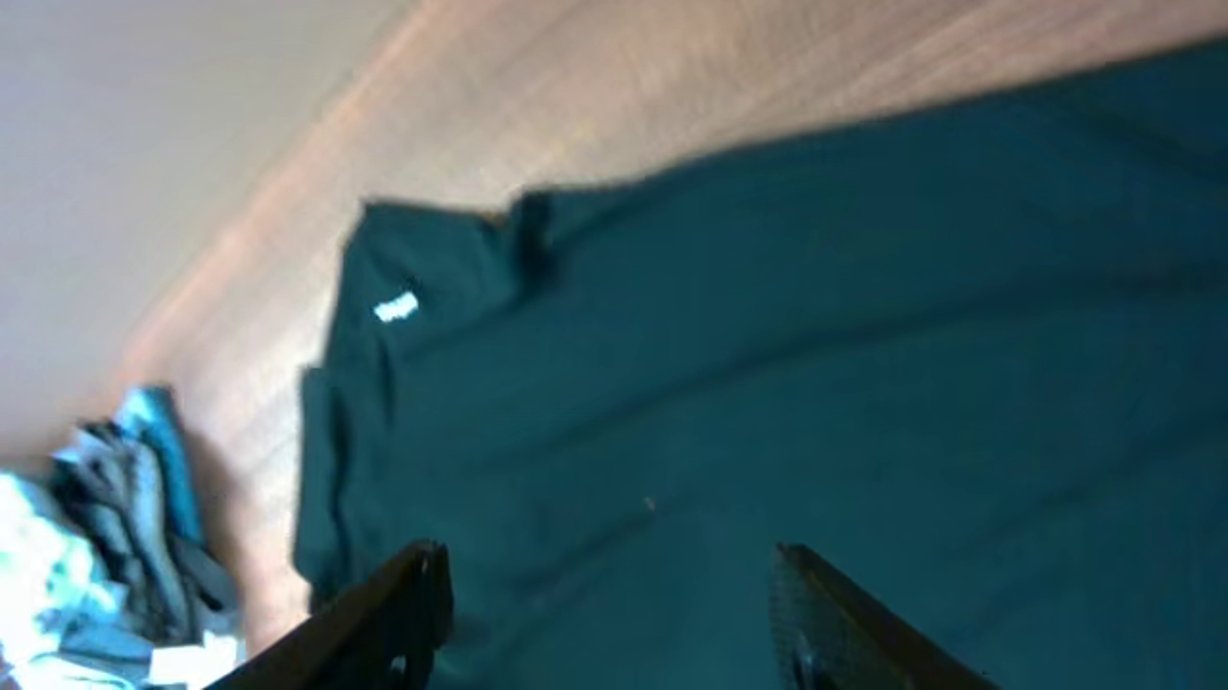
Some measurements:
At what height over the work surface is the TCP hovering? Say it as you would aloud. Twenty-three centimetres.
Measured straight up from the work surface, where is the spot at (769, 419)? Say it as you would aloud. Zero centimetres.
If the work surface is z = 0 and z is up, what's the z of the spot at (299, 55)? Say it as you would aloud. Five centimetres.
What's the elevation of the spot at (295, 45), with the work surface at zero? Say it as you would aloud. Six centimetres.
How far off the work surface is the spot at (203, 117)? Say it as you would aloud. Eight centimetres.
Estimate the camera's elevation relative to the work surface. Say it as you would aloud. Thirty-one centimetres.
